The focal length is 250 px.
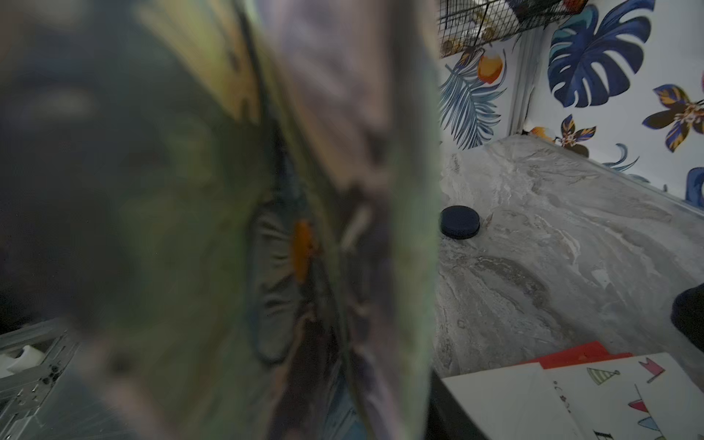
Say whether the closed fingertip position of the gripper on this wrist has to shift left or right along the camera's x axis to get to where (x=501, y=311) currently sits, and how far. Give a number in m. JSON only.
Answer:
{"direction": "right", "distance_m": 0.255}

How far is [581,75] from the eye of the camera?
0.606 metres

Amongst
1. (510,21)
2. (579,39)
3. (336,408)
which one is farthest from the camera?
(579,39)

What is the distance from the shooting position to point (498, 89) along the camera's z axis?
0.743 m

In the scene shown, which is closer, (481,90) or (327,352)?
(327,352)

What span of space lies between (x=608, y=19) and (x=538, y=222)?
1.420 feet

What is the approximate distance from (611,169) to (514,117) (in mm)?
303

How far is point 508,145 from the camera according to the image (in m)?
0.748

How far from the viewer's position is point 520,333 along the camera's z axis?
0.365m

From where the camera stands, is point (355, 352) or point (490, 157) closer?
point (355, 352)

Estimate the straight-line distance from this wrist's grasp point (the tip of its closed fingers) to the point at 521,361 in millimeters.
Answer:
371

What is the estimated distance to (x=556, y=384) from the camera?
0.297m

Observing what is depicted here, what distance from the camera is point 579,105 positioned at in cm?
63.1

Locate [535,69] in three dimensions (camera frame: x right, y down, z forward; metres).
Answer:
(0.570, -0.400, 0.720)

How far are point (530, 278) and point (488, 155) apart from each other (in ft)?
1.388

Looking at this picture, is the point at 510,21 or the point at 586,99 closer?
the point at 510,21

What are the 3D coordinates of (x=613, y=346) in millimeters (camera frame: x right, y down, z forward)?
(364, 163, 328)

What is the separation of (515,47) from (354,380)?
36.35 inches

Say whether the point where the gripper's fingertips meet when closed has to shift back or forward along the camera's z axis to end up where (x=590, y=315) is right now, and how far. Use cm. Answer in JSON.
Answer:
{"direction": "forward", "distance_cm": 26.5}

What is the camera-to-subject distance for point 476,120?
30.88 inches

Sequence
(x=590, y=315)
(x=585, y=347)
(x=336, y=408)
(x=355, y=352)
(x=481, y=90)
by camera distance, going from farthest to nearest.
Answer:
(x=481, y=90) → (x=590, y=315) → (x=585, y=347) → (x=355, y=352) → (x=336, y=408)

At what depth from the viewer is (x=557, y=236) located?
18.60 inches

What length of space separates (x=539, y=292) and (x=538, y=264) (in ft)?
0.190

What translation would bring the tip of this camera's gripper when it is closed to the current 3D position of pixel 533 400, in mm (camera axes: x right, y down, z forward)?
(226, 153, 195)

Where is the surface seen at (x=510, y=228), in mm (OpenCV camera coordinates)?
(353, 25, 511)

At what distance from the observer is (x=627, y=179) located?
1.773ft

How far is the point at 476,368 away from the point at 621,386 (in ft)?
0.486
